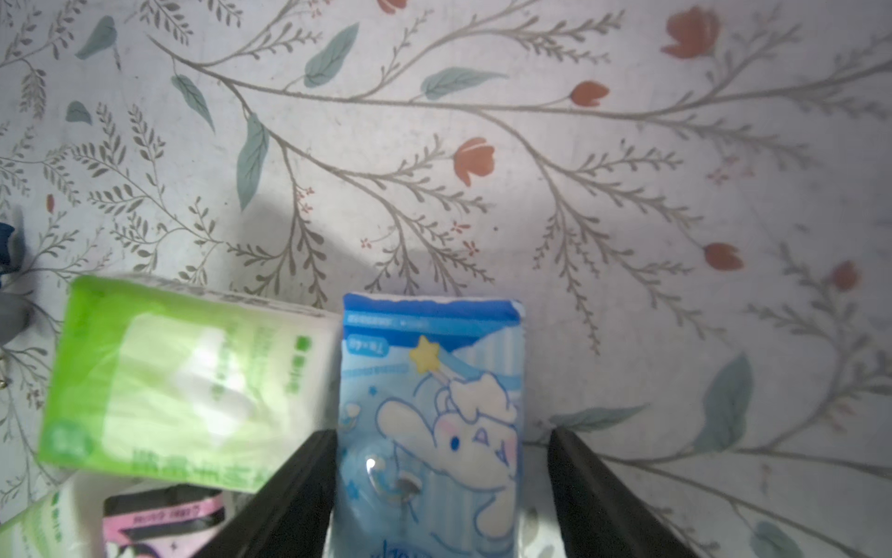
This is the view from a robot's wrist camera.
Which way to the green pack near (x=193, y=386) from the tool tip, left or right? left
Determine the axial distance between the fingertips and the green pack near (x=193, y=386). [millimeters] 7
